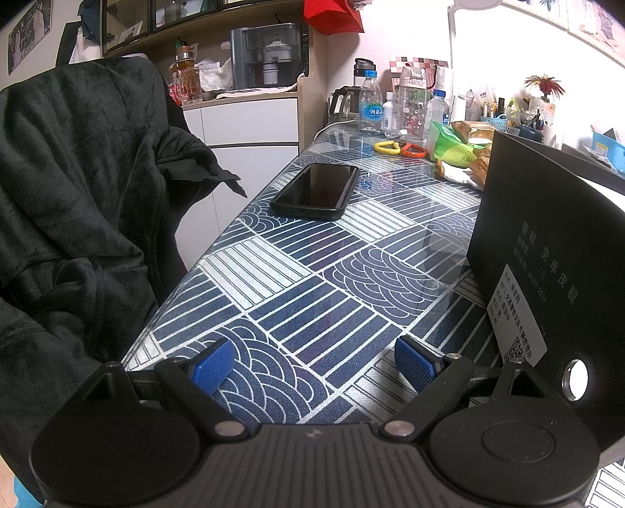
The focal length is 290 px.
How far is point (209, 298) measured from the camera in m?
0.20

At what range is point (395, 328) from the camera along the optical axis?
0.18 m

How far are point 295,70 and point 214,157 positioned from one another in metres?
0.57

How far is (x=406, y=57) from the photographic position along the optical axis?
771 mm

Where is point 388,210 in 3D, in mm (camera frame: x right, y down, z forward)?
(83, -70, 310)

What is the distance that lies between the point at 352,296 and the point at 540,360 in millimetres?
131

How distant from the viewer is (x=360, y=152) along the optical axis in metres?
0.51

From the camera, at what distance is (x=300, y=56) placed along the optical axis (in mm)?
731

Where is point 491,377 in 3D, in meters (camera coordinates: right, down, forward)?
(0.064, 0.038, 0.087)

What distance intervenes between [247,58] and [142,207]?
0.77 meters

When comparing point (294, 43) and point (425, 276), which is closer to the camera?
point (425, 276)

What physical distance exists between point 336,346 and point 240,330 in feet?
0.20

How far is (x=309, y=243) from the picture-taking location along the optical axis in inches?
10.17

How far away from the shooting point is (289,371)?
155 millimetres

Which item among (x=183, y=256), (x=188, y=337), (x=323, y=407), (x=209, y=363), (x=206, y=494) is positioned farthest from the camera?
(x=183, y=256)

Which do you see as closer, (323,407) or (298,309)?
(323,407)

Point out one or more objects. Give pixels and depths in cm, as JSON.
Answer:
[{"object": "patterned tabletop", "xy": [313, 274], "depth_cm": 22.3}, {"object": "black box", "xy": [547, 250], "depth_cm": 10.9}]

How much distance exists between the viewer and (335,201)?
30.4cm
